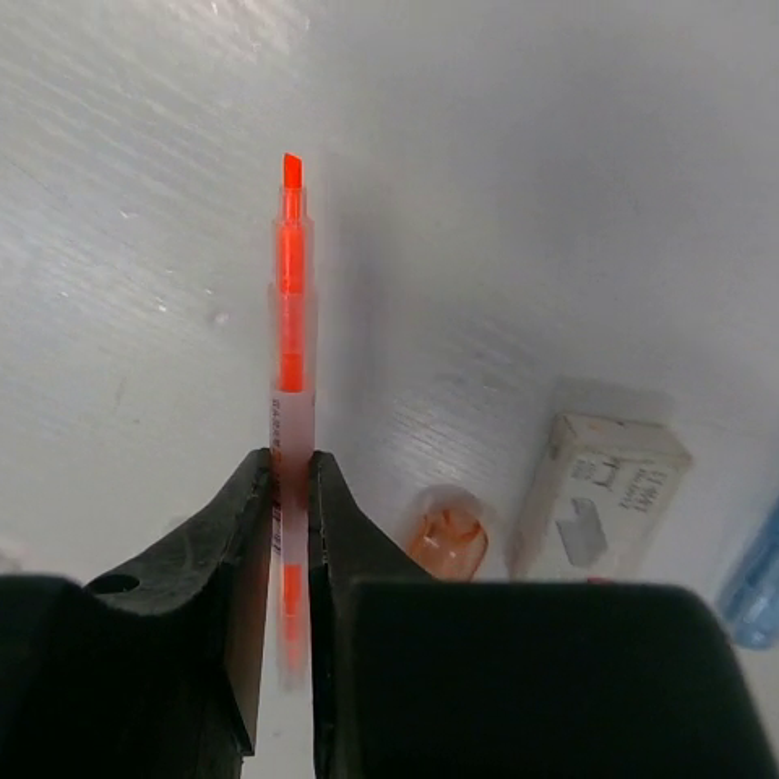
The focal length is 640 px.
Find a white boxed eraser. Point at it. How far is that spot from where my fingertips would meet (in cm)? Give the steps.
Where the fingertips would meet: pixel (290, 466), depth ≈ 14.9 cm
White boxed eraser: pixel (611, 474), depth ≈ 16.1 cm
Ahead = object depth - fingertip depth = 16.1 - 14.9 = 1.2 cm
Right of the fingertips ≈ 8.1 cm
Down from the fingertips ≈ 0.4 cm
Distance = sqrt(ahead^2 + right^2 + down^2) = sqrt(1.2^2 + 8.1^2 + 0.4^2) = 8.2 cm
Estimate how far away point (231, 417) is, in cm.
17.7
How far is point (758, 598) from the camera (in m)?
0.185
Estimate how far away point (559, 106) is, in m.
0.137
